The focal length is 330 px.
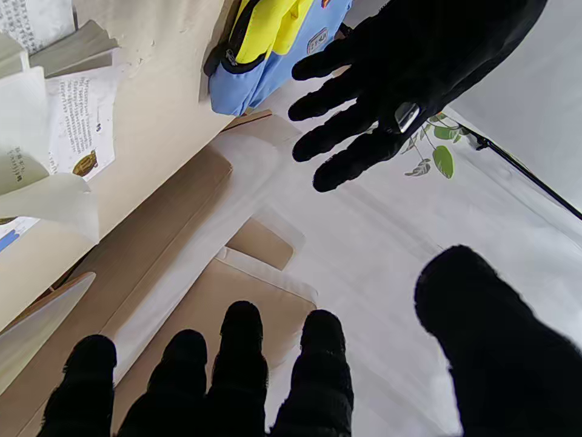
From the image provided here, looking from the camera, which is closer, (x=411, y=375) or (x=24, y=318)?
(x=24, y=318)

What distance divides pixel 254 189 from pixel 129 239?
0.936ft

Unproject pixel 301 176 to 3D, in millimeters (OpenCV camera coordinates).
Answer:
(20, -101, 807)

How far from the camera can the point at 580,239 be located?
46.46 inches

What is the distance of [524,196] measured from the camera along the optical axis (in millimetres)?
1155

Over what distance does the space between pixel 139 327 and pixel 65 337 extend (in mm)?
113

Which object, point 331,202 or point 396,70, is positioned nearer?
point 396,70

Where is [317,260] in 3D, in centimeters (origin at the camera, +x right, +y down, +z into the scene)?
(5.2, 8.9, 72.5)

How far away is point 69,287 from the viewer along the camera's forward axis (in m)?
0.45

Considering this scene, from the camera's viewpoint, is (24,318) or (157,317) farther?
(157,317)

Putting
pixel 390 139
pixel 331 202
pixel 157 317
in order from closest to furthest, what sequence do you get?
1. pixel 390 139
2. pixel 157 317
3. pixel 331 202

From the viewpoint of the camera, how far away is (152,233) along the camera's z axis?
23.43 inches

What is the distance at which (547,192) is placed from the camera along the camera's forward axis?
4.046 ft

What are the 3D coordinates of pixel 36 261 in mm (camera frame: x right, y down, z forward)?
(-271, 46, 316)

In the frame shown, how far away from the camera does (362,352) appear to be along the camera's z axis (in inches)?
26.39

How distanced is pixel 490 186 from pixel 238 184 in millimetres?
811

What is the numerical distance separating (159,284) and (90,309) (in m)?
0.12

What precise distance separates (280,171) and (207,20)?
490 mm

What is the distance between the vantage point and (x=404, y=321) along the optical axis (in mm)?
729

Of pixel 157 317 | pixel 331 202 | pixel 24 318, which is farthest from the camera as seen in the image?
pixel 331 202

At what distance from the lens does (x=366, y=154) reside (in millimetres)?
231

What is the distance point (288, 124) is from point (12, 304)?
0.71 meters

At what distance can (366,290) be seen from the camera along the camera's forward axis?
0.74 metres
